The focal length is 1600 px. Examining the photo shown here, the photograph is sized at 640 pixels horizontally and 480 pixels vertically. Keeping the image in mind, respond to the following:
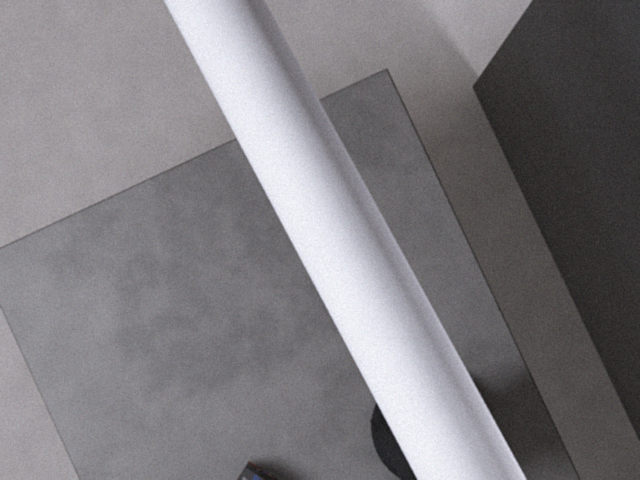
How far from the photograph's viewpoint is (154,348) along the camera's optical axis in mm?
1833

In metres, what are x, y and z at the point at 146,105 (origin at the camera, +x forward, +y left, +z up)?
(2.720, 0.295, 0.229)

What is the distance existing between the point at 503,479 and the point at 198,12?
0.463 m

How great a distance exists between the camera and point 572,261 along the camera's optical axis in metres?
2.526

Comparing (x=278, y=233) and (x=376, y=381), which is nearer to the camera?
(x=376, y=381)

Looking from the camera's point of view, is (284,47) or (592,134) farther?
(592,134)

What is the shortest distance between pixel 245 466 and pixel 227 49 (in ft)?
2.069

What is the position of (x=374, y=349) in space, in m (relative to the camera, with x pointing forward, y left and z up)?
(1.278, -0.044, -0.088)

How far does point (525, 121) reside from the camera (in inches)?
93.09

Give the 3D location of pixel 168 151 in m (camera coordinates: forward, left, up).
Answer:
(2.717, 0.258, 0.150)

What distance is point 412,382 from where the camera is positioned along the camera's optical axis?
1.264 m

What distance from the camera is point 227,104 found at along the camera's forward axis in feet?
4.411

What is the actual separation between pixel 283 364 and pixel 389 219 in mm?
206

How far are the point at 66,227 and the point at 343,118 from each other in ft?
1.124

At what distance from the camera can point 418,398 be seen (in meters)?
1.261

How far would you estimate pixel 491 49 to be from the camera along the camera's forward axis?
272.3 centimetres

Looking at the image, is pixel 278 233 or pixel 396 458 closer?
pixel 396 458

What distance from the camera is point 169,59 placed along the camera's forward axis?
2723 millimetres

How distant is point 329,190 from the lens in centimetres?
130.3

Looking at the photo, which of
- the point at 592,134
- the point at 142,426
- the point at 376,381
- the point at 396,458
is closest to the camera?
the point at 376,381

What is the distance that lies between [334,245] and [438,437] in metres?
0.175

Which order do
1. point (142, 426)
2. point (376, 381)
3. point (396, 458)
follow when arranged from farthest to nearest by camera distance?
point (142, 426) → point (396, 458) → point (376, 381)

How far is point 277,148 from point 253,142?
2.5cm
